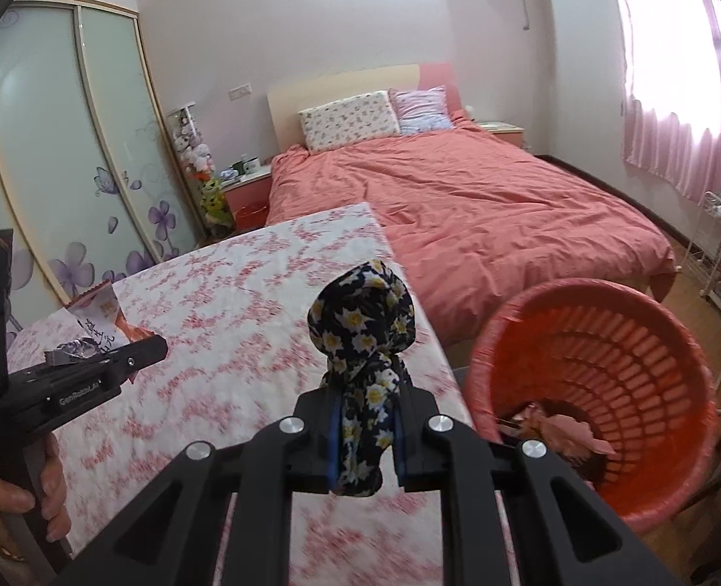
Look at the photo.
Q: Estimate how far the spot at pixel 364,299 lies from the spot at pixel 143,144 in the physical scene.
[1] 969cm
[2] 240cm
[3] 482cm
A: [2]
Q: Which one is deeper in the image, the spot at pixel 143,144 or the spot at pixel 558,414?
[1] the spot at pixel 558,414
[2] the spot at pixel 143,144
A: [2]
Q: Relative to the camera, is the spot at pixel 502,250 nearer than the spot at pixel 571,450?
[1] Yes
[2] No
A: [2]
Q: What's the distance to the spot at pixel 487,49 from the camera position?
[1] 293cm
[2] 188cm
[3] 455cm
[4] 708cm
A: [2]
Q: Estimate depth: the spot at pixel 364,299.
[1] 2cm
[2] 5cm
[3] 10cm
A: [3]
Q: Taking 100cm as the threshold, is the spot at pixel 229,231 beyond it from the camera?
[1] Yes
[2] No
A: [1]
